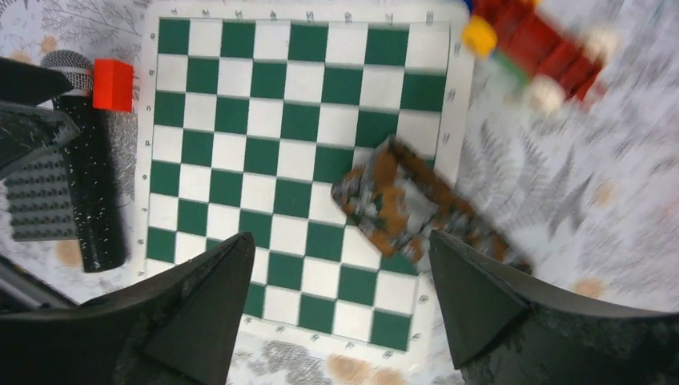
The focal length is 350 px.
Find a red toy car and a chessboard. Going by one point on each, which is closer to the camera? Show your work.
Red toy car: at (557, 62), depth ≈ 24.3 cm
Chessboard: at (281, 87), depth ≈ 33.4 cm
Compare the depths: 24.3 < 33.4
Answer: red toy car
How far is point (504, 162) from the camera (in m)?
0.30
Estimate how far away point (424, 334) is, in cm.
32.2
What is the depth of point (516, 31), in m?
0.25
